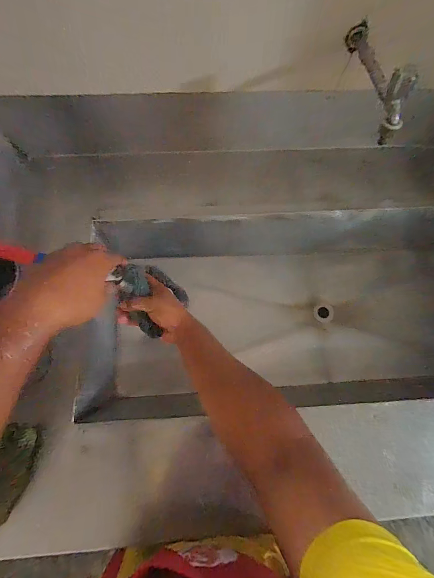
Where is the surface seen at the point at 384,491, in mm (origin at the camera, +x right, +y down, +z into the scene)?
(333, 403, 562)

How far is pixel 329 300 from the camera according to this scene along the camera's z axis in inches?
34.45

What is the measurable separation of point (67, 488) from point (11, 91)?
88.1cm

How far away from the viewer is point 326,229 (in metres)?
0.850

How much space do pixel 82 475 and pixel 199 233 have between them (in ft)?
2.141

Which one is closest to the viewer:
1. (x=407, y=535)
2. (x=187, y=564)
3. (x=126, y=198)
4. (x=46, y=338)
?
(x=46, y=338)

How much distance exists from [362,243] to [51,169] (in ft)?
2.881

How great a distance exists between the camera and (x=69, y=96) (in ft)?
2.367

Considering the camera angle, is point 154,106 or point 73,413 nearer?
point 73,413

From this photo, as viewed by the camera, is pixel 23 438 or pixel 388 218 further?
pixel 388 218

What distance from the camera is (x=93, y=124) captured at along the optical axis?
77.2 cm

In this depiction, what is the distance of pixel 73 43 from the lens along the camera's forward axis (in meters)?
0.673

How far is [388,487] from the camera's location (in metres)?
0.566

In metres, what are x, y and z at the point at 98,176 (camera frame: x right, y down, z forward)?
(-0.345, -0.328, 0.824)

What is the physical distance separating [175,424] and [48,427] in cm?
26.8

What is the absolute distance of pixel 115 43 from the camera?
69.9 cm

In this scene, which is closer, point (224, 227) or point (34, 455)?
point (34, 455)

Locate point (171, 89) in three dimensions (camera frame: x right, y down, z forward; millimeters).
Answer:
(-124, -539, 765)

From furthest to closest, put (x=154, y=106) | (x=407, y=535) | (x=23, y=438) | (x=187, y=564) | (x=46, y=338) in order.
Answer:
(x=407, y=535) > (x=154, y=106) > (x=23, y=438) > (x=187, y=564) > (x=46, y=338)

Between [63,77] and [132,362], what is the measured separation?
0.737m

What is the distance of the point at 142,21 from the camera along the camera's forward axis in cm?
68.1

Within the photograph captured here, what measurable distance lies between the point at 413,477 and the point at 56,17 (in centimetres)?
124.7

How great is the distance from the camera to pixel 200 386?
0.468m
